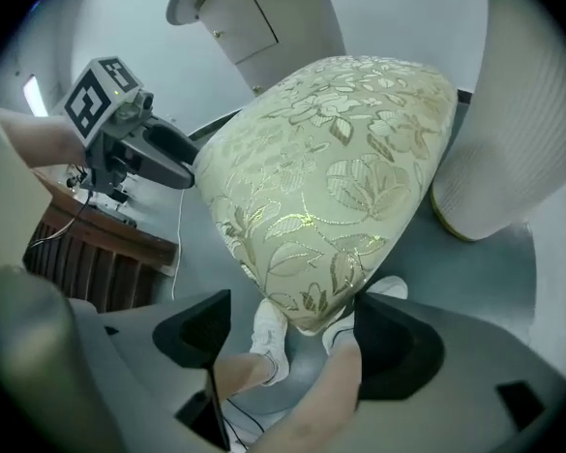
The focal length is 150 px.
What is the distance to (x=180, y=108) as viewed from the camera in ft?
3.45

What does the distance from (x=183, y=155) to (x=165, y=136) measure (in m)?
0.04

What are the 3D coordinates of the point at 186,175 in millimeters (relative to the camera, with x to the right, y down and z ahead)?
(-112, -57, 148)

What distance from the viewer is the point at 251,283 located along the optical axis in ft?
1.79

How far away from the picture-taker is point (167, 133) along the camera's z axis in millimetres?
164

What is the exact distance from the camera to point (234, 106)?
1.00 metres

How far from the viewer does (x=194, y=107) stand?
3.408 ft

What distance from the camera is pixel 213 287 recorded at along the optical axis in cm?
59.4

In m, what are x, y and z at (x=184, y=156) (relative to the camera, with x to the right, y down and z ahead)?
(-0.157, -0.109, 0.195)

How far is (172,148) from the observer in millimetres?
182

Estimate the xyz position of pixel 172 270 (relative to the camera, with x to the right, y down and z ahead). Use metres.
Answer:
(-0.591, 0.238, 0.677)

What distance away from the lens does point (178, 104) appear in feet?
3.26

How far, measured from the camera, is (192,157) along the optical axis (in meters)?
0.20
